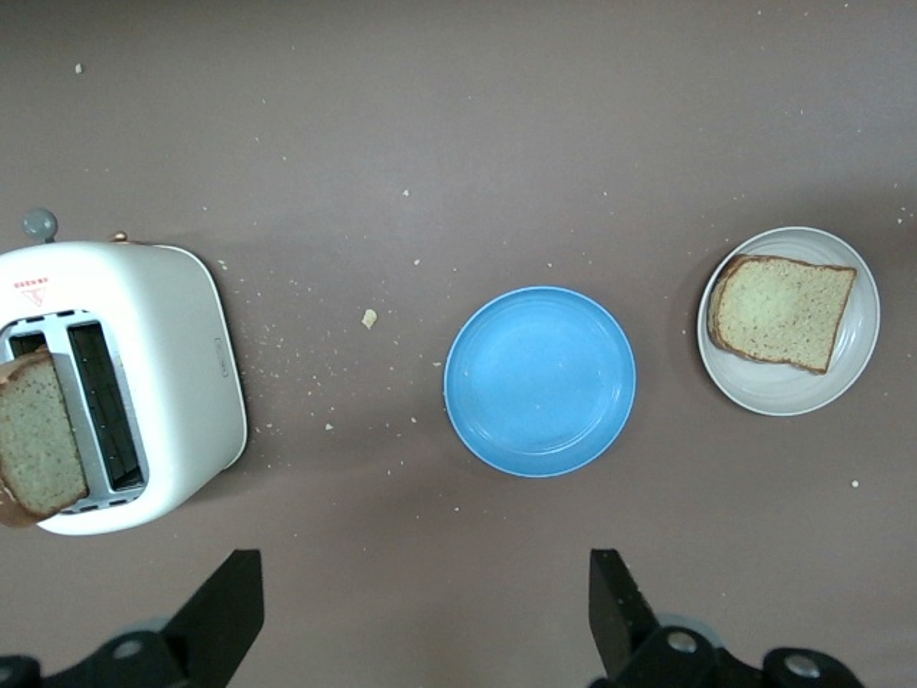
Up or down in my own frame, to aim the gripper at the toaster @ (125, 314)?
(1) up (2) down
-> (1)
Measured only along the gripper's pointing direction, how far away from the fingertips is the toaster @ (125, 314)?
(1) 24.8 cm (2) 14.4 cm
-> (1)
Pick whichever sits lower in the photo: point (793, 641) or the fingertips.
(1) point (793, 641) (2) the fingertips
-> (1)
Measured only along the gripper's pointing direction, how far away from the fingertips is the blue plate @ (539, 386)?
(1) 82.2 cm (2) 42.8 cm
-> (2)
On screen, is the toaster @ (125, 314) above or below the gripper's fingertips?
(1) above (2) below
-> (1)
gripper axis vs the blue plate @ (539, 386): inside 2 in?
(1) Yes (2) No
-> (2)
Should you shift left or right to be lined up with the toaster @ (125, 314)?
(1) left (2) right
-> (1)
